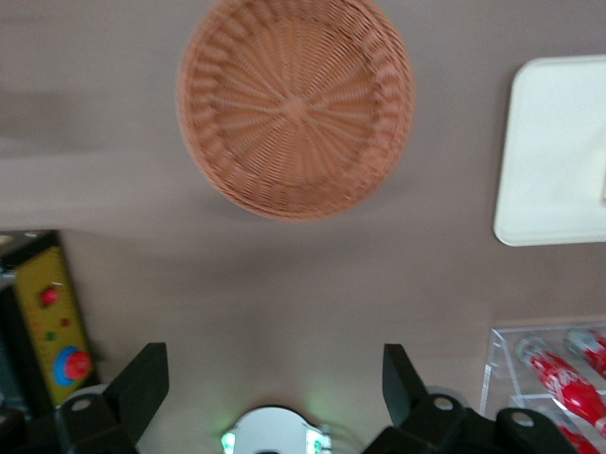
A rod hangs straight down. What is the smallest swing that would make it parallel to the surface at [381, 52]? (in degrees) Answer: 30°
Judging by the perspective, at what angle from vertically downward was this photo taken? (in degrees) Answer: 18°
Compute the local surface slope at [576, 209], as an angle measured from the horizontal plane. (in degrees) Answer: 0°
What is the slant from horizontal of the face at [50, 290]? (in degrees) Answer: 86°
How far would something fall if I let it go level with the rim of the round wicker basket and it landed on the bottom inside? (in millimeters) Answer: 48 mm
